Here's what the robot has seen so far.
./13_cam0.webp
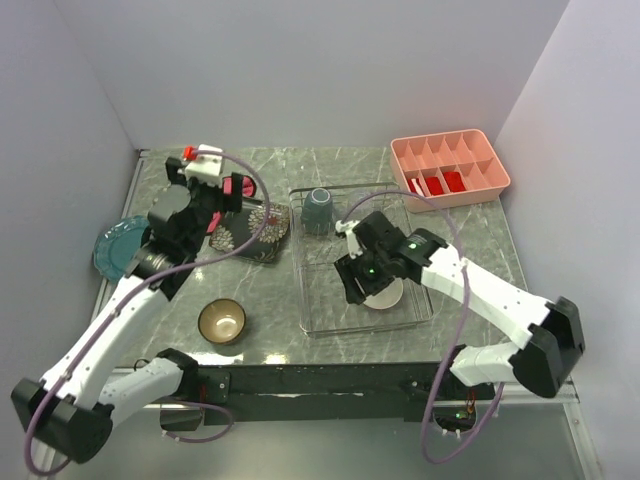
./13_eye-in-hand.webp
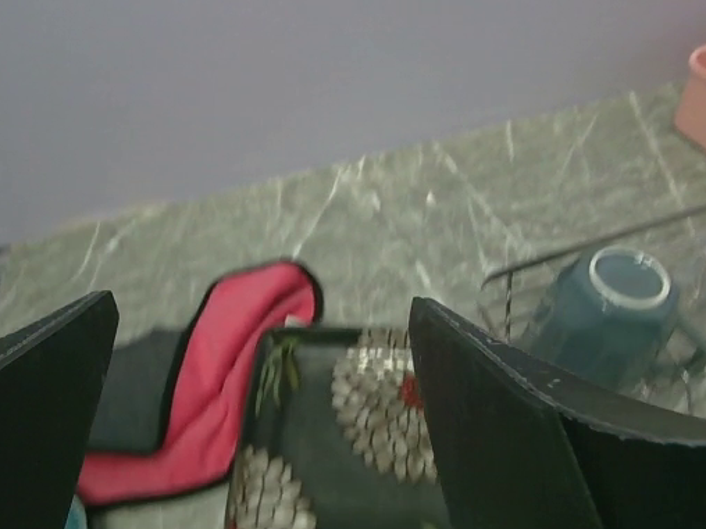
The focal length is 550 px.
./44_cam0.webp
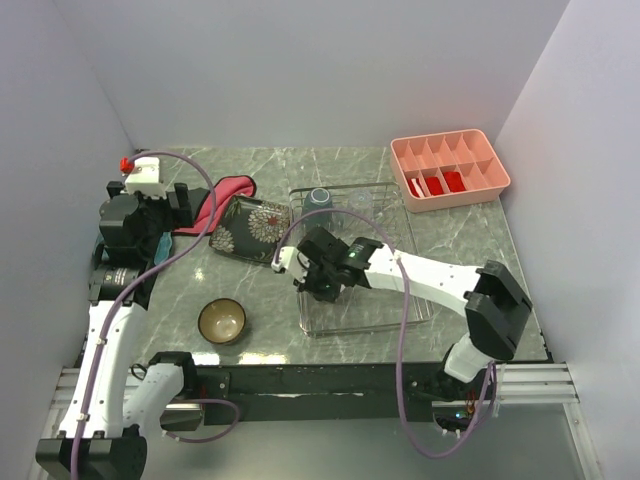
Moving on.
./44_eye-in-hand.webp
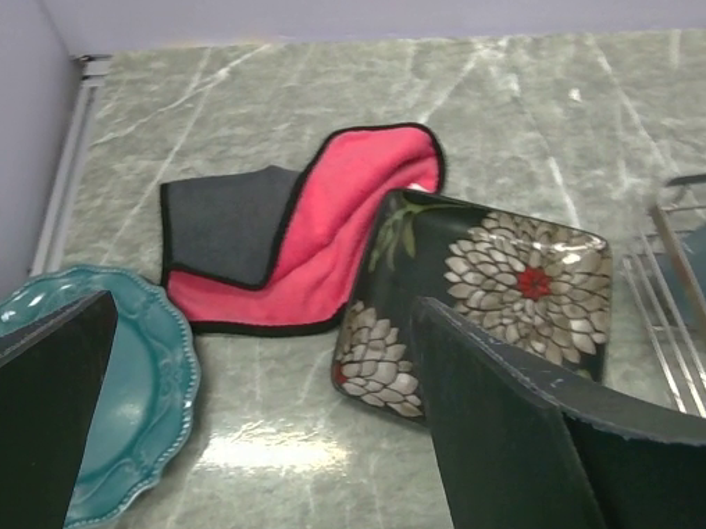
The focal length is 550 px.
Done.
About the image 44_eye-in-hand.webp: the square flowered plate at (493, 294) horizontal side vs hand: Right.
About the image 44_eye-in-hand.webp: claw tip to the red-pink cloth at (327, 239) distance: 13.1 inches.
